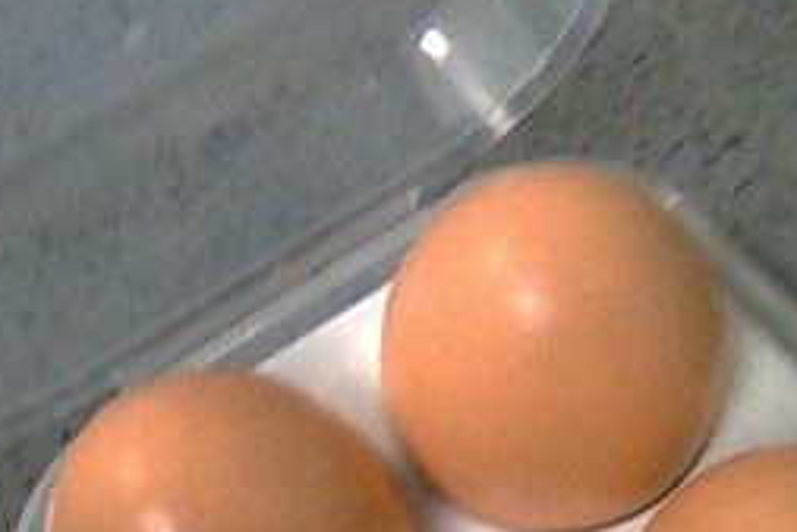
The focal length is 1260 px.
Give me the width of the topmost egg, please. Give it in mm. Tell me briefly.

About 39 mm, judging by the image.

Estimate how far from the lens the topmost egg is. Give it in mm. Tell me briefly.

Depth: 135 mm.

